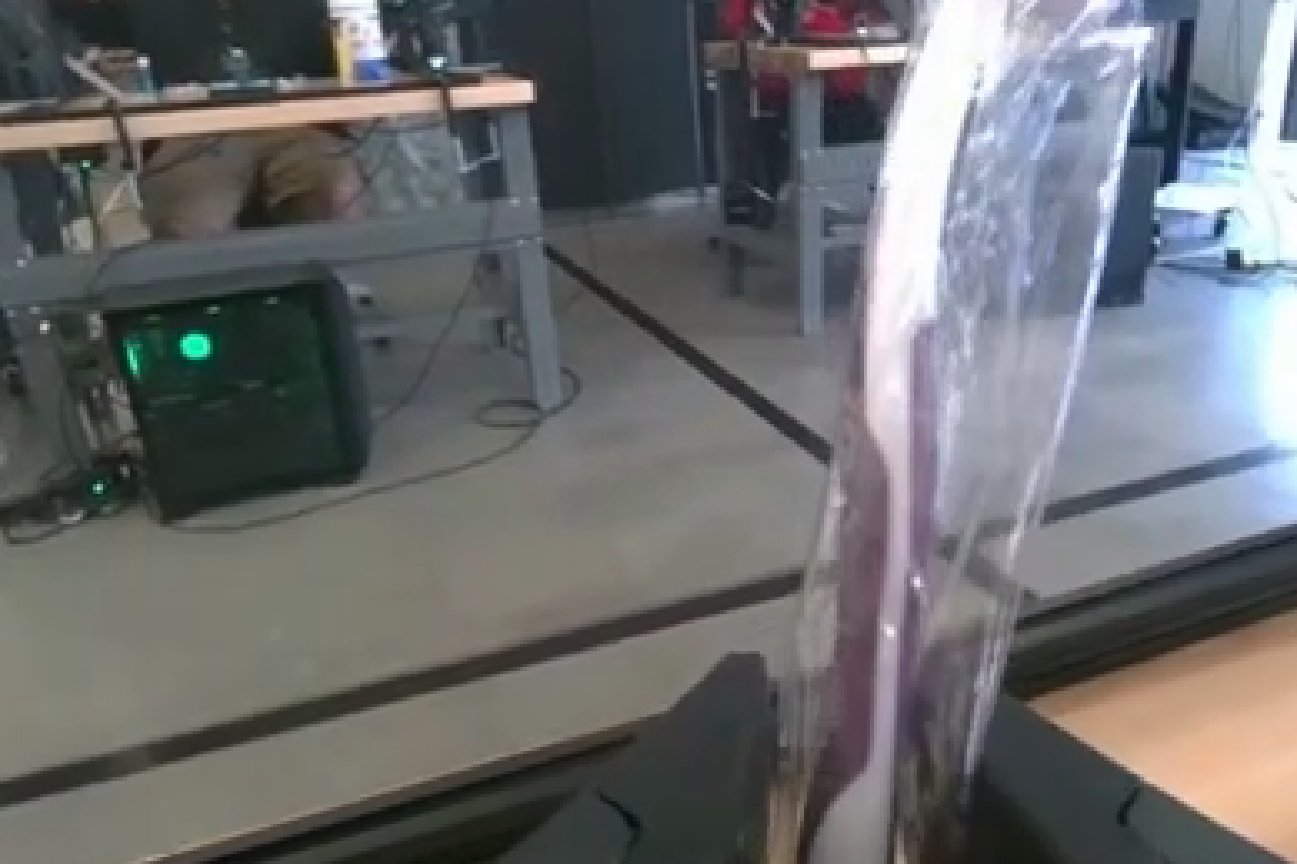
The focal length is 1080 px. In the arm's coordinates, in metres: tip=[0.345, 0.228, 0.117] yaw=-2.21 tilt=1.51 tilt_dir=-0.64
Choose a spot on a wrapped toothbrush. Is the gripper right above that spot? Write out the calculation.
Wrapped toothbrush: pixel (918, 395)
Going straight down, the gripper lands at: (840, 692)
Error right in the picture ~ 0.003 m
Error up in the picture ~ -0.013 m, ignoring height (the point only appears above the landing spot because of the viewpoint)
Picture right, in the arm's axes = (cos(yaw), sin(yaw)) = (cos(-2.21), sin(-2.21)) = (-0.597, -0.803)
Picture up, in the arm's axes = (-sin(yaw), cos(yaw)) = (0.803, -0.597)
Move = error right * picture right + error up * picture up = 0.003 * (-0.597, -0.803) + (-0.013) * (0.803, -0.597) = (-0.012, 0.005) m
New position = tip + move = (0.345, 0.228) + (-0.012, 0.005) = (0.333, 0.233) m
Distance to move = sqrt((-0.012)**2 + 0.005**2) = 0.013 m
Lined up (within 0.02 m)? 0.013 < 0.02, so yes
